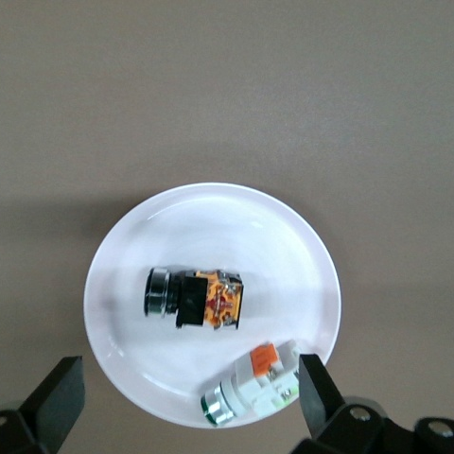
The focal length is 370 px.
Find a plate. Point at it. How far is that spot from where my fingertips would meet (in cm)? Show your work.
Where the fingertips would meet: at (190, 361), depth: about 16.4 cm
Plate: at (203, 226), depth: about 26.8 cm
Ahead = object depth - fingertip depth = 26.8 - 16.4 = 10.4 cm
Right of the fingertips: about 0.3 cm
Down from the fingertips: about -6.1 cm
Straight-line distance = sqrt(ahead^2 + right^2 + down^2) = sqrt(10.4^2 + 0.3^2 + (-6.1)^2) = 12.1 cm
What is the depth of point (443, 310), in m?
0.28
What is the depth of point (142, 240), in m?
0.27
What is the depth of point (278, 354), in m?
0.27
